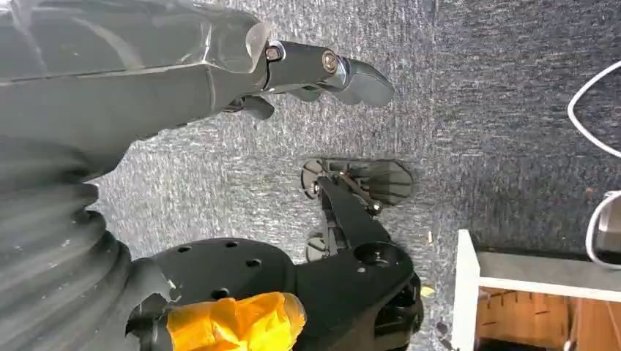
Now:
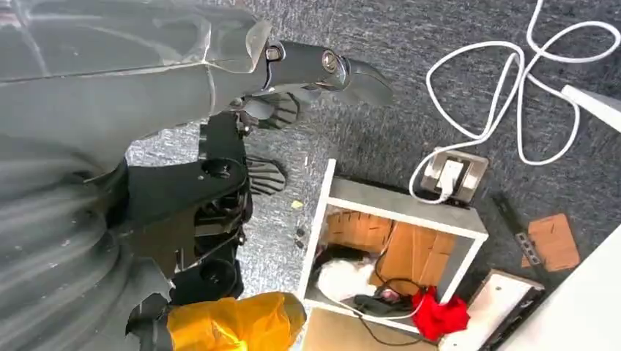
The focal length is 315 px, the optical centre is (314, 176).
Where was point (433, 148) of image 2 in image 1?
[603, 193]
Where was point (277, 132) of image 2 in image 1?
[391, 210]
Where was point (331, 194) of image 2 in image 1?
[483, 273]
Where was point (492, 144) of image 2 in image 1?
out of view
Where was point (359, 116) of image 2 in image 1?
[487, 174]
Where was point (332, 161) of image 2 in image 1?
[463, 232]
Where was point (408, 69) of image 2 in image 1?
[539, 107]
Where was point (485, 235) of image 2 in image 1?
out of view
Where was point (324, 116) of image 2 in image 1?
[443, 182]
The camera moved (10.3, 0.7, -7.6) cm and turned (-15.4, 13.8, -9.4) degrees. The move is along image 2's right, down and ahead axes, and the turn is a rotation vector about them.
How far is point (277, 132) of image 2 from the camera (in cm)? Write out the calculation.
In image 1: (391, 210)
Lens distortion: small
Without the rotation = (391, 210) rotated by (15.4, -13.8, 9.4) degrees = (314, 131)
Shift in x = 314 - 277 = 37 px
Pixels from centre = 314 - 314 = 0 px
Depth = (focal length · move right - pixels from centre · move ahead) / shift = (315 · 10.3 - 0 · (-7.6)) / 37 = (3244.5 - 0) / 37 = 3244.5 / 37 = 87.7 cm
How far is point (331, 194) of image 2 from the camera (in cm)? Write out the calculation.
In image 1: (483, 273)
Lens distortion: small
Without the rotation = (483, 273) rotated by (15.4, -13.8, 9.4) degrees = (380, 198)
Shift in x = 380 - 331 = 49 px
Pixels from centre = 380 - 314 = 66 px
Depth = (focal length · move right - pixels from centre · move ahead) / shift = (315 · 10.3 - 66 · (-7.6)) / 49 = (3244.5 - (-501.6)) / 49 = 3746.1 / 49 = 76.5 cm
